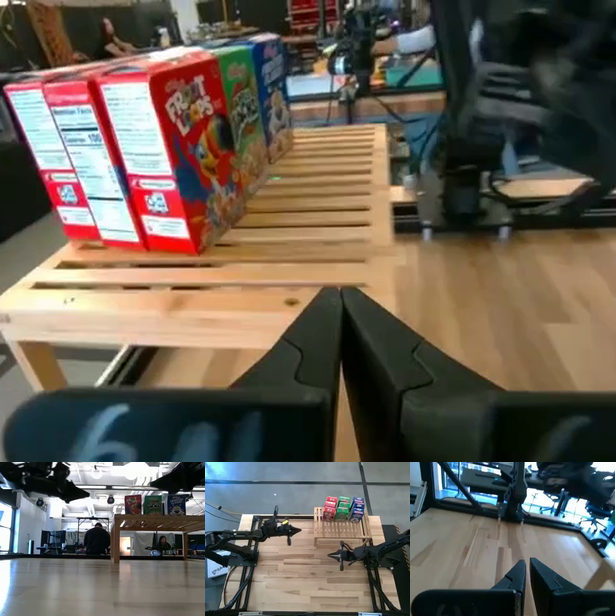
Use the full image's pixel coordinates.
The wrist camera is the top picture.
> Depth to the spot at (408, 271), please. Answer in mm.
The depth at the spot at (408, 271) is 540 mm.
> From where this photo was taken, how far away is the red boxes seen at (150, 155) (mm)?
The depth at the red boxes seen at (150, 155) is 255 mm.
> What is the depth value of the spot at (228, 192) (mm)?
By my estimate, the spot at (228, 192) is 310 mm from the camera.
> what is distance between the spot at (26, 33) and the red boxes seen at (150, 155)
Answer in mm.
A straight line from the spot at (26, 33) to the red boxes seen at (150, 155) would be 4673 mm long.
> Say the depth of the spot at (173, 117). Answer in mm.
The z-distance from the camera to the spot at (173, 117) is 252 mm.
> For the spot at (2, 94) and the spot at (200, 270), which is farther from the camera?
Of the spot at (2, 94) and the spot at (200, 270), the camera is farther from the spot at (2, 94).
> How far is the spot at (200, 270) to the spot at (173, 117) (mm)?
Straight-line distance, the spot at (200, 270) to the spot at (173, 117): 97 mm.
